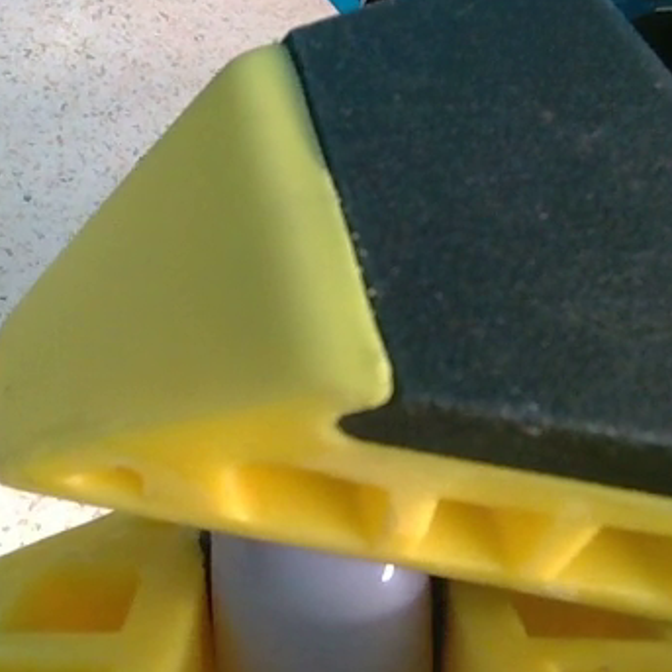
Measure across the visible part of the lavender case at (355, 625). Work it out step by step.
Physical size ≈ 1.9 cm
Edges: (214, 625), (432, 625)
Apparent size = 432 − 214 = 218 px
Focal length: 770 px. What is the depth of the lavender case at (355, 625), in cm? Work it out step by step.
Depth = focal length × physical size / apparent size = 770 × 1.9 / 218 = 6.7 cm
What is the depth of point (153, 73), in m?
0.45
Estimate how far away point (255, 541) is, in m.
0.06
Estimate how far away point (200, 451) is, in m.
0.05
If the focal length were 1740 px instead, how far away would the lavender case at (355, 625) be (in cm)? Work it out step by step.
Depth = focal length × physical size / apparent size = 1740 × 1.9 / 218 = 15.2 cm
